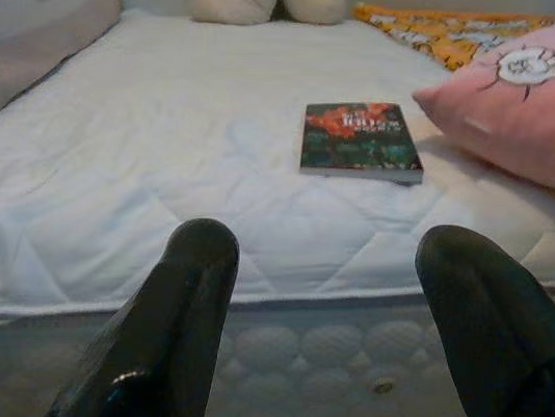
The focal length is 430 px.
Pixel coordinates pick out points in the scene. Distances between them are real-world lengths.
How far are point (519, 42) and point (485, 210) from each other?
0.727ft

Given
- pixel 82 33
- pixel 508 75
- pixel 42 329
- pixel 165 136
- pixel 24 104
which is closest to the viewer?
pixel 42 329

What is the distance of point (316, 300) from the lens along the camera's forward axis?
39.1cm

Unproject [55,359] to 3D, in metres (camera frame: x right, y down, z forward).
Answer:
(-0.198, 0.135, 0.387)

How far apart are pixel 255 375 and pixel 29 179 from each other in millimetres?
305

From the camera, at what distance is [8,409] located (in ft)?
1.339

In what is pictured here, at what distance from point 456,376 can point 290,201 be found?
352 mm

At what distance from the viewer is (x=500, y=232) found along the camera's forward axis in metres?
0.427

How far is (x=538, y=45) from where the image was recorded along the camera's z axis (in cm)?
47.7

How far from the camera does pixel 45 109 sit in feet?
2.030

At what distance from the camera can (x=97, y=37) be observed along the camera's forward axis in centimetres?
106.3

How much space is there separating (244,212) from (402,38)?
0.926 meters

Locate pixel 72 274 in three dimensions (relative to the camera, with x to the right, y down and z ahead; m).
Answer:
(-0.178, 0.057, 0.375)

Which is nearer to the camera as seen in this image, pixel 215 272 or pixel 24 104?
pixel 215 272

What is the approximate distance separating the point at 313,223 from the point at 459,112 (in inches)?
8.25

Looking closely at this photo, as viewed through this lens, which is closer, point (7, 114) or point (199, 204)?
point (199, 204)

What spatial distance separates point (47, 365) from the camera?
389 mm

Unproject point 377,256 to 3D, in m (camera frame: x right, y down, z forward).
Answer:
(0.097, 0.046, 0.403)

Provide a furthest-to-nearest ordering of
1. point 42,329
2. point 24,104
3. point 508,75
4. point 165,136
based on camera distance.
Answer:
point 24,104 > point 165,136 > point 508,75 > point 42,329

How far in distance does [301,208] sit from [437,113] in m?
0.200

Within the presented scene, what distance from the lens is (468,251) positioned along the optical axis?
85 mm

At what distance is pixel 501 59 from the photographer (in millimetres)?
467

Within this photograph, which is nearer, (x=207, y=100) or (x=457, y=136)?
(x=457, y=136)
